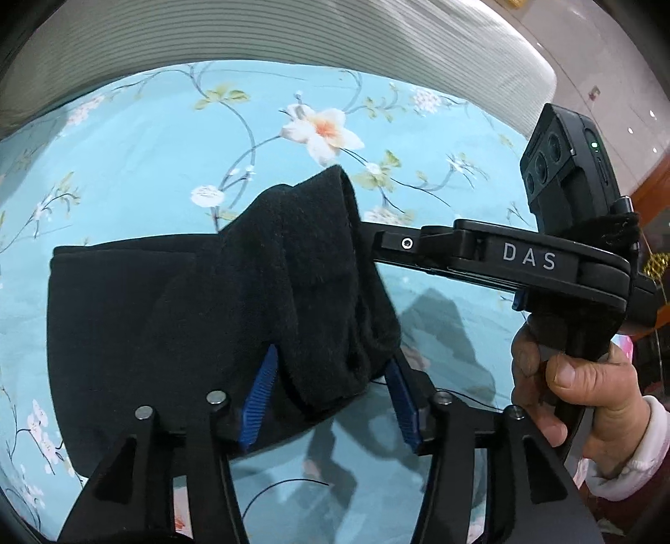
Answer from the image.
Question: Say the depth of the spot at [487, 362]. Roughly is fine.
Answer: Approx. 226mm.

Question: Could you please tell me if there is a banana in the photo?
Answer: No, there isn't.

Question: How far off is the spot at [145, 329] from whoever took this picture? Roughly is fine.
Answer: Approx. 144mm.

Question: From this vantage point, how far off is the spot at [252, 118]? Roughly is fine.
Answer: Approx. 242mm.

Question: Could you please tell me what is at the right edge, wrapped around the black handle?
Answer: A person's hand.

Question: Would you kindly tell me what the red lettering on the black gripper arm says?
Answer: The lettering is white rather than red, and it says "DAS".

